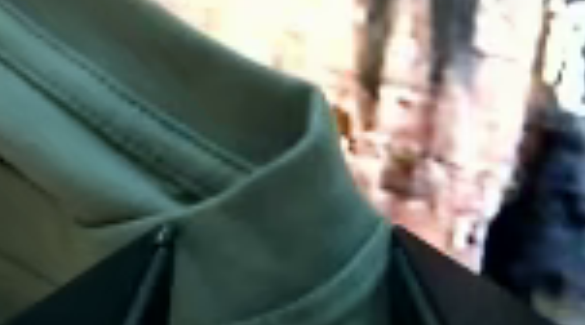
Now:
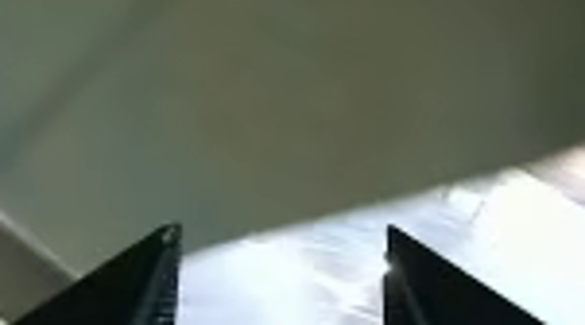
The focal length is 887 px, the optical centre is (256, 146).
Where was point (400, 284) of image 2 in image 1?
on the gripper
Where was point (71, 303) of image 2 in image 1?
on the gripper
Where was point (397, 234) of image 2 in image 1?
on the gripper
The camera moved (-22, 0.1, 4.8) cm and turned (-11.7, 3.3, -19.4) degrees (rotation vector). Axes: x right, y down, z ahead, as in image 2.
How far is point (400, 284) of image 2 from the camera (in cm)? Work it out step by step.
Same point in image 1: it moves with the camera, so can't triangulate
Depth by eye ≈ 14.7 cm
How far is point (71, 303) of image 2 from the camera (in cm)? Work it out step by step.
Same point in image 1: it moves with the camera, so can't triangulate
Depth by eye ≈ 12.7 cm
